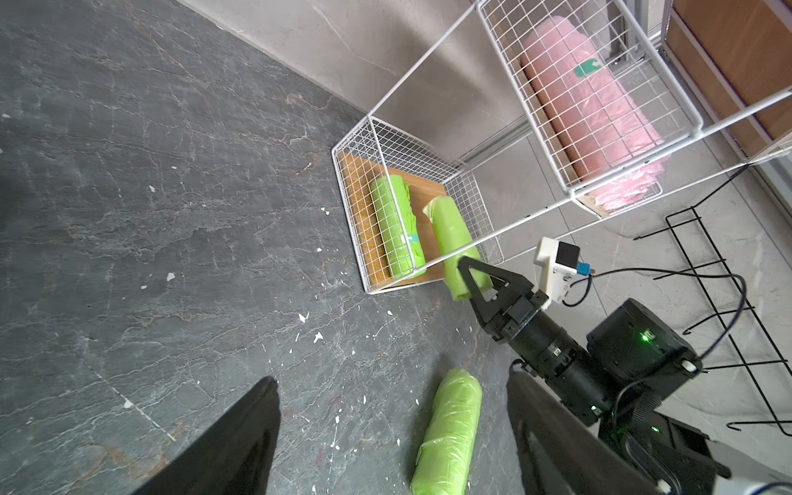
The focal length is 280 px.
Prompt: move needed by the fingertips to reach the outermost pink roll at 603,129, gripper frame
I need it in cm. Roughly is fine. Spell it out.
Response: Right: fifteen centimetres, up: six centimetres, forward: fifteen centimetres.

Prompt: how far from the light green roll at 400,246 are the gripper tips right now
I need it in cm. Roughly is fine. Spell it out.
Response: Twenty-four centimetres.

